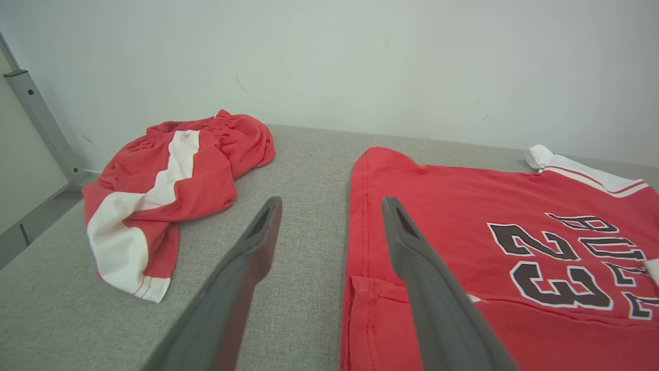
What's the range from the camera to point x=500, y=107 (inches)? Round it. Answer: 22 inches.
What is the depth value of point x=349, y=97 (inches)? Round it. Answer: 23 inches.
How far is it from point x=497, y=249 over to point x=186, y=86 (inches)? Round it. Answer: 26 inches.
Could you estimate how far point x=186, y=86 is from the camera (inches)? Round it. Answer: 23 inches.
